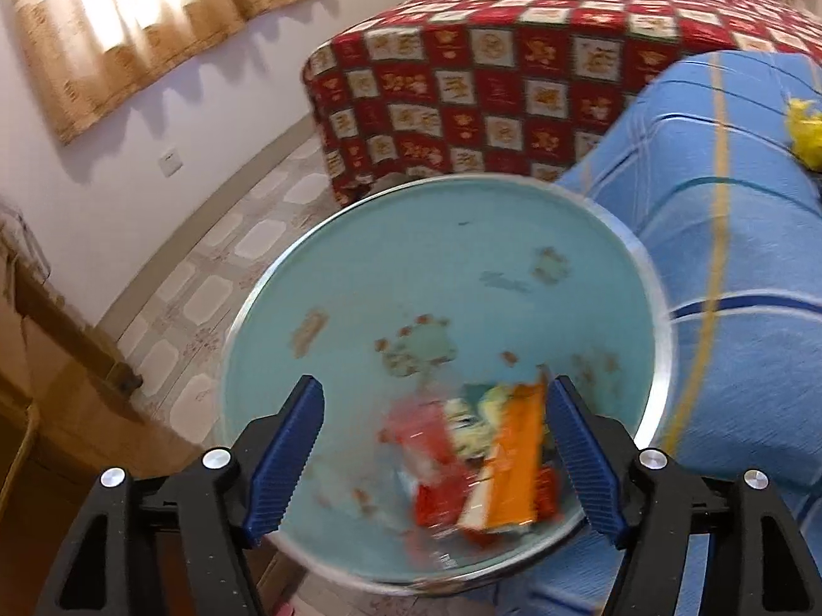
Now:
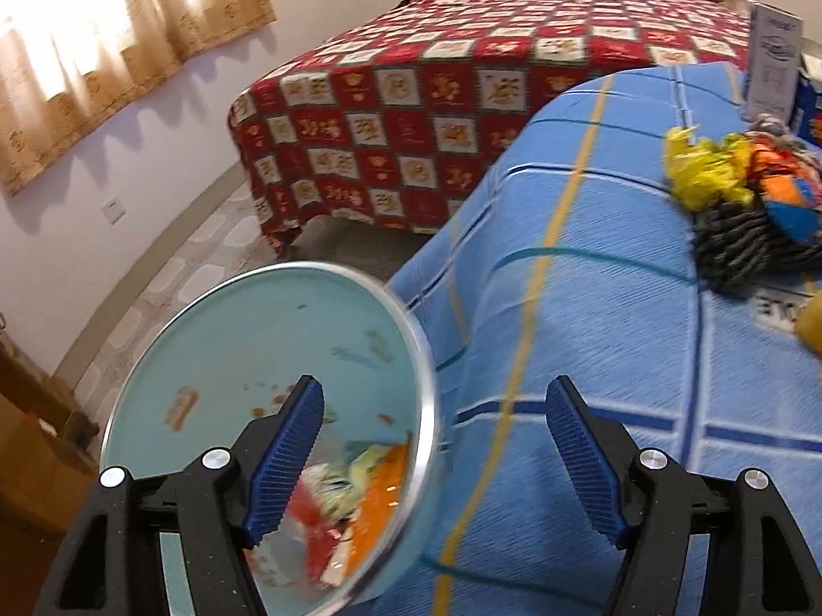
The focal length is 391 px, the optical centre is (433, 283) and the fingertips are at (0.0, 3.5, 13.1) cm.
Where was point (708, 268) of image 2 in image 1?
out of view
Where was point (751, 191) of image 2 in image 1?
out of view
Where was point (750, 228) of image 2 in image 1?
out of view
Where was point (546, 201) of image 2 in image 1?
[705, 143]
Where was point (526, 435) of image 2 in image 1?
[735, 326]
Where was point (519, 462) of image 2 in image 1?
[733, 350]
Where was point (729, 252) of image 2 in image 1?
out of view
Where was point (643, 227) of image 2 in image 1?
[782, 174]
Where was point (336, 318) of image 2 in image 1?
[503, 234]
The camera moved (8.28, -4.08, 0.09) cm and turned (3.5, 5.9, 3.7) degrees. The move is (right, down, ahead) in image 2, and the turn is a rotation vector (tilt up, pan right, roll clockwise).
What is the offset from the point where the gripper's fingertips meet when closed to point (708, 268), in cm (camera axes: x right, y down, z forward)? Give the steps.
Same point in image 1: out of view, so can't triangulate
Estimated depth ≈ 15.5 cm
Right of the camera ≈ 13.3 cm
Down from the camera ≈ -0.7 cm
Offset = (right, down, depth) − fingertips = (13.3, -0.7, 15.5) − (0.0, 3.5, 13.1) = (13.3, -4.2, 2.4) cm
Is that point where the fingertips would close? no
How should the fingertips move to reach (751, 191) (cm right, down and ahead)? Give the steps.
Same point in image 1: out of view, so can't triangulate
Estimated depth ≈ 15.8 cm
Right of the camera ≈ 17.6 cm
Down from the camera ≈ -5.1 cm
Offset = (right, down, depth) − fingertips = (17.6, -5.1, 15.8) − (0.0, 3.5, 13.1) = (17.6, -8.6, 2.7) cm
Is that point where the fingertips would close? no
